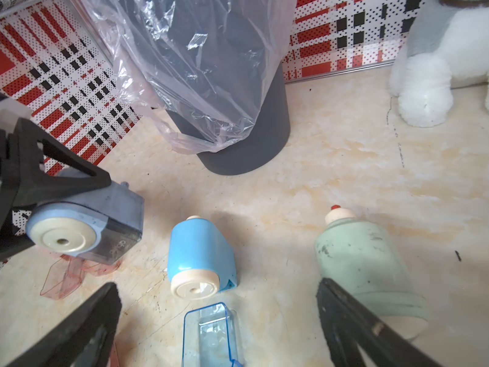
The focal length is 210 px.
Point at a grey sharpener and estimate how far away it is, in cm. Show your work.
Location: (113, 207)
Opposite edges: (77, 193), (99, 263)
Span in the image = sqrt((99 - 77)^2 + (263 - 193)^2) = 73 px
True span ≈ 7.2 cm
Depth = focal length * true span / span in the image = 210 * 7.2 / 73 = 20.7 cm
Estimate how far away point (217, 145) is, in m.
0.302
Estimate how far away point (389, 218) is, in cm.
22.8
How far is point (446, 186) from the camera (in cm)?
22.5
